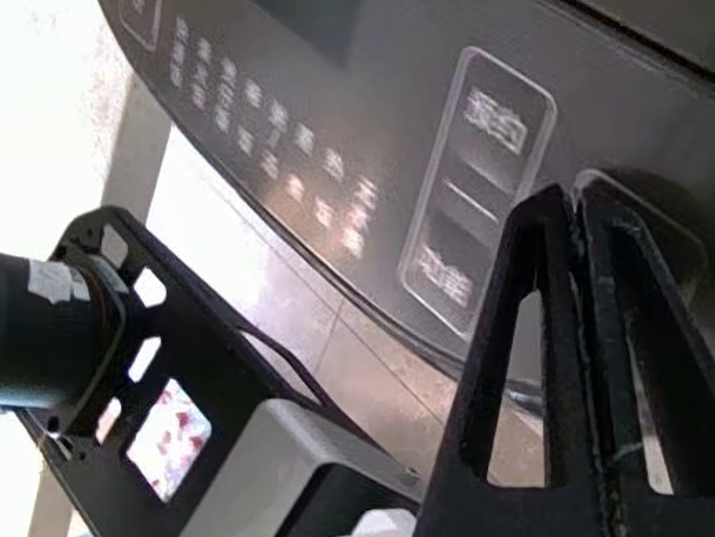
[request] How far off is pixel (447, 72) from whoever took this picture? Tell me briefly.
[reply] 0.138 m.
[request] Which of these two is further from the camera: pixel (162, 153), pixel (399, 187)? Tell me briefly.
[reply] Pixel (162, 153) is farther.
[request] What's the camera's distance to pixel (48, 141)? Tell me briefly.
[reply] 0.706 m.
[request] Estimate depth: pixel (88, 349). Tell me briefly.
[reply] Somewhere near 0.536 m.
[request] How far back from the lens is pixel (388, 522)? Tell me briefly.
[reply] Close to 0.397 m.
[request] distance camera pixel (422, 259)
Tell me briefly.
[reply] That's 0.150 m.
